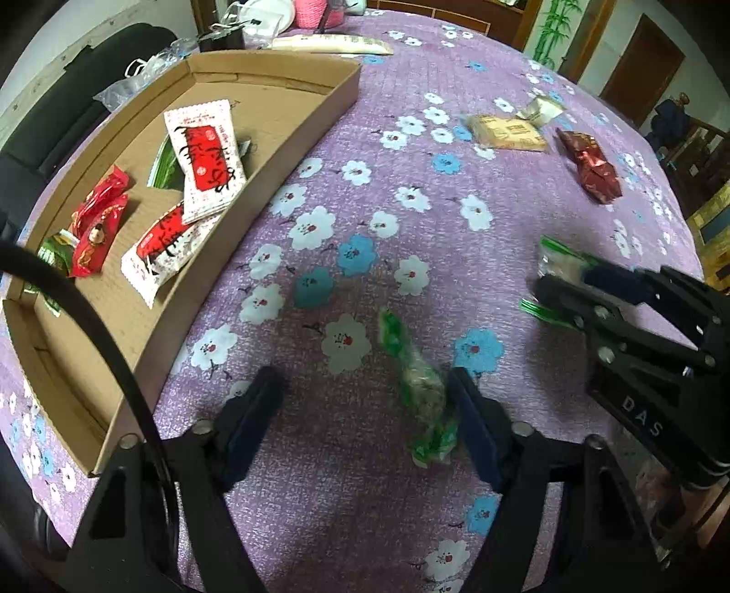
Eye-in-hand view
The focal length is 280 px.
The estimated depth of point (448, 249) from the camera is 14.4 centimetres.
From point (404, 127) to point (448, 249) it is 10.7 centimetres.
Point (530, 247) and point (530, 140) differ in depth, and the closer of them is point (530, 247).
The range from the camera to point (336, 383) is 11.8 centimetres.
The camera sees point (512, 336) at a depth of 13.0 centimetres.
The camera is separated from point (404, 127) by 17.7 centimetres.
